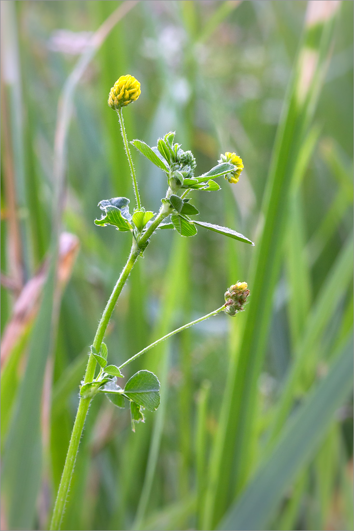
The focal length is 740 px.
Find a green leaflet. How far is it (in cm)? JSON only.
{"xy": [223, 231], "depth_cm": 11.4}
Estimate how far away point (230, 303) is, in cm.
11.9
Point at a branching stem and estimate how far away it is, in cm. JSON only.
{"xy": [170, 335], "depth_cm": 11.6}
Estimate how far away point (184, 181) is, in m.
0.116
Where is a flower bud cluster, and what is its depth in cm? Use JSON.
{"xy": [176, 160], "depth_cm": 12.0}
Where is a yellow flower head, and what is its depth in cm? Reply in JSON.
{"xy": [123, 91], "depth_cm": 11.7}
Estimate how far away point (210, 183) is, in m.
0.119
